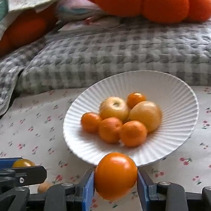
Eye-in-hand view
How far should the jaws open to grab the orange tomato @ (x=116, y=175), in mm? Maybe 28 millimeters.
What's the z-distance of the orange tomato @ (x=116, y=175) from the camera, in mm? It's roughly 134 millimeters from the lens.
